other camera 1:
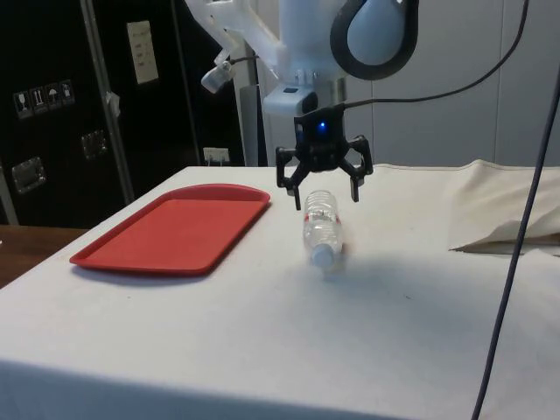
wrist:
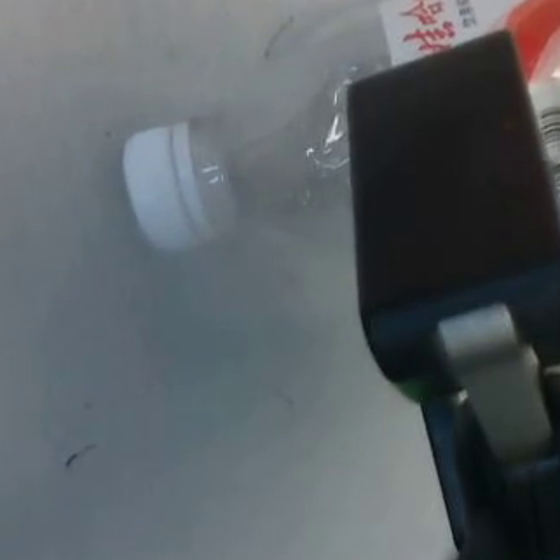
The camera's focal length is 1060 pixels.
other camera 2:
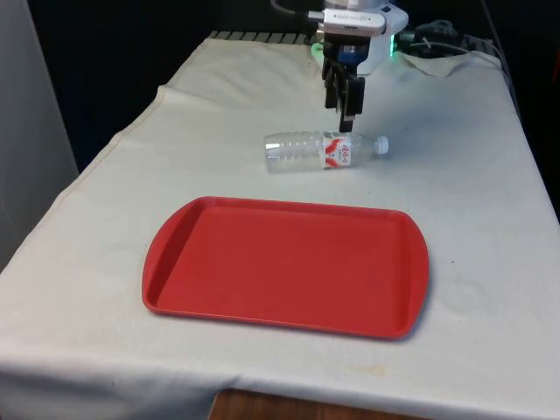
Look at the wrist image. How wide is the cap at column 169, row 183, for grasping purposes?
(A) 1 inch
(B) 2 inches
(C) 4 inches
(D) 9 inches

(A) 1 inch

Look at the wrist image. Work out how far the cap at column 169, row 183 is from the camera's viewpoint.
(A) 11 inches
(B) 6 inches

(A) 11 inches

